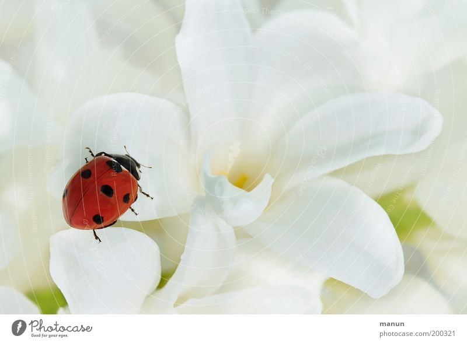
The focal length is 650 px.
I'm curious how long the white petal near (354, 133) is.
At full length, the white petal near (354, 133) measures close to 1.3 cm.
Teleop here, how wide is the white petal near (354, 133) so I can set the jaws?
The real-world width of the white petal near (354, 133) is close to 0.5 cm.
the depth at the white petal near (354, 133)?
In camera coordinates, the white petal near (354, 133) has a depth of 4.9 cm.
